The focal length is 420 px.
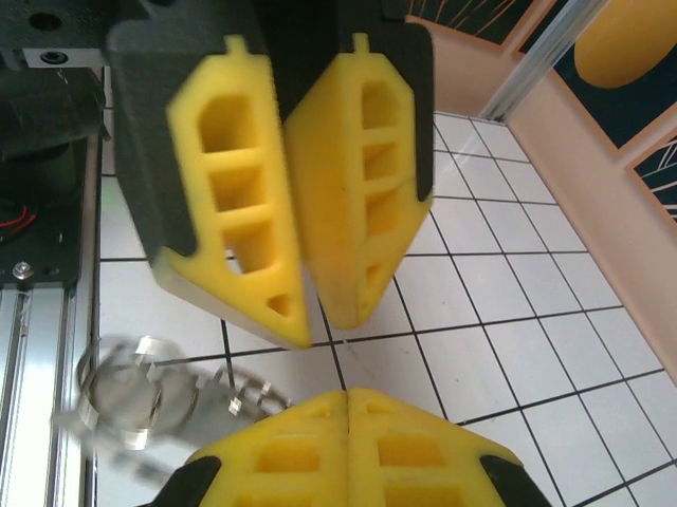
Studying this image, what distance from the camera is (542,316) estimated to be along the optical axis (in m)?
0.549

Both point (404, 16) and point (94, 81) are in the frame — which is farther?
point (94, 81)

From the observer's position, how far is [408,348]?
0.438 meters

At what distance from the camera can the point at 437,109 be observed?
0.833 metres

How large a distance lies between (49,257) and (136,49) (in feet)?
1.133

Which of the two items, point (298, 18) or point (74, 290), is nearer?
point (298, 18)

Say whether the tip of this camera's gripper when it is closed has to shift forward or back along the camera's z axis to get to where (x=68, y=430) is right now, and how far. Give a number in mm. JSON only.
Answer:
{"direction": "forward", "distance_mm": 193}

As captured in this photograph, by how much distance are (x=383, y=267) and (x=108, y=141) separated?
1.431 ft

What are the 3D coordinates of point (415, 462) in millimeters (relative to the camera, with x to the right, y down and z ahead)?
(13, 36, 73)

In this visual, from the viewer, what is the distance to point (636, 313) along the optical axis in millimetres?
638

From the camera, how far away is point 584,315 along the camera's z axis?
1.920ft

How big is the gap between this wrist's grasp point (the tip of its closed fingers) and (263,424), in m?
0.025

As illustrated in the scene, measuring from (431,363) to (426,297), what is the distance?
0.269ft

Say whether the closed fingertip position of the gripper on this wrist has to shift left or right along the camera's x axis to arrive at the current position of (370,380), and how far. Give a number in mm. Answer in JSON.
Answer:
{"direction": "right", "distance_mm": 29}

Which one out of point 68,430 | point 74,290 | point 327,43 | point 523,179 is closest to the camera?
point 327,43

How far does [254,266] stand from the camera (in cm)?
9.6

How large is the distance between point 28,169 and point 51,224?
0.189 feet

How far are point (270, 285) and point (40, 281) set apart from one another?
328 mm

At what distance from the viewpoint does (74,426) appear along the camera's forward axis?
288 millimetres

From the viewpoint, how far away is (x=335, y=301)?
0.358 feet

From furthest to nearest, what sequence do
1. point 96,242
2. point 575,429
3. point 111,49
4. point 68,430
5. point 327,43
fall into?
point 575,429 > point 96,242 > point 68,430 > point 327,43 > point 111,49

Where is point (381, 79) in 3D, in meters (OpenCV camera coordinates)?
(0.009, -0.039, 0.090)

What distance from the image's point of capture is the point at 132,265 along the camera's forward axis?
1.212 ft

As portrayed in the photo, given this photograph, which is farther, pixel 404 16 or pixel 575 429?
pixel 575 429

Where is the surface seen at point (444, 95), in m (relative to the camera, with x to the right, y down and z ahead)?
(0.208, -0.317, 0.811)

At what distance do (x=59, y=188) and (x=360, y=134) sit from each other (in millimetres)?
351

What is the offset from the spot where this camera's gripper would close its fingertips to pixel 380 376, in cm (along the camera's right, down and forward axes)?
(3.9, 8.1, 31.3)
